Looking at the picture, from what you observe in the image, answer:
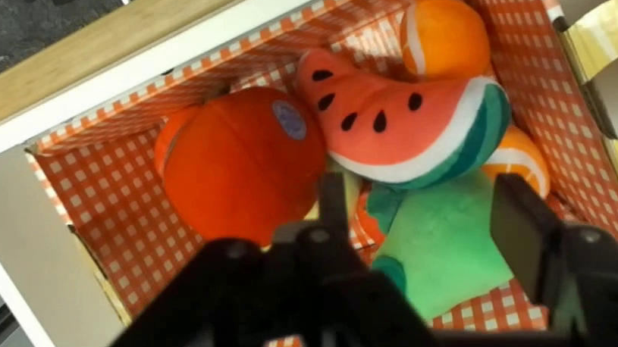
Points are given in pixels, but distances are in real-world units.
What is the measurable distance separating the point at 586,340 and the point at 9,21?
1.352 meters

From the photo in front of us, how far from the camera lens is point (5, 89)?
0.810ft

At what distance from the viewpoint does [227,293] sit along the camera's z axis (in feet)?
0.348

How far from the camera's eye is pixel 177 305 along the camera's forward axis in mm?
103

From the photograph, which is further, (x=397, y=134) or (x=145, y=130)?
(x=145, y=130)

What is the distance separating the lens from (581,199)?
288mm

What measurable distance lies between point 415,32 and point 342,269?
196mm

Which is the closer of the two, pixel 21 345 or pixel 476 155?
pixel 476 155

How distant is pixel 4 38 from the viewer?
121.3 cm

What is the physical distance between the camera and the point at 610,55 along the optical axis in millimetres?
217

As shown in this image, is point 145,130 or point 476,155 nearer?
point 476,155

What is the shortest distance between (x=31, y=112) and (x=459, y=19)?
21.9cm

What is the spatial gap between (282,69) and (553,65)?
0.531 feet

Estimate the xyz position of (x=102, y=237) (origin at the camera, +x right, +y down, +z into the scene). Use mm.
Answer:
(-113, 35, 308)

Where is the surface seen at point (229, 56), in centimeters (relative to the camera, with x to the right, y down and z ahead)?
(-3.5, -5.2, 24.4)

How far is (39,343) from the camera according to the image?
35.8 centimetres

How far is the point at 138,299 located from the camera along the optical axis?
31.7 cm
